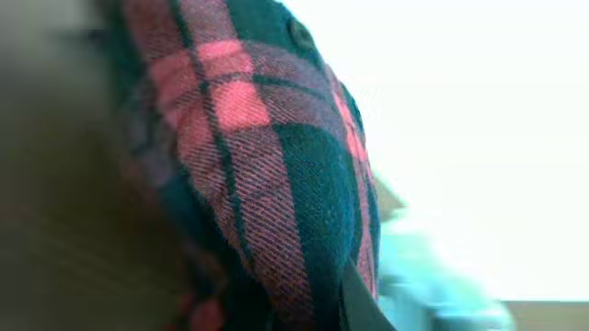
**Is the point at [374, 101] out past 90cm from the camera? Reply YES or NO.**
NO.

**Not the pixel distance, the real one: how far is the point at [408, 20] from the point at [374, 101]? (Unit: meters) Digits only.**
0.130

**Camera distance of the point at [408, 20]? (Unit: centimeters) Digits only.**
36.4

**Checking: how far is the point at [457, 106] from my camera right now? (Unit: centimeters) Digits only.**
44.4

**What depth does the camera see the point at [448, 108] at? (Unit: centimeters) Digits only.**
45.2

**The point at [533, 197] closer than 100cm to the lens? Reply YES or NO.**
YES.

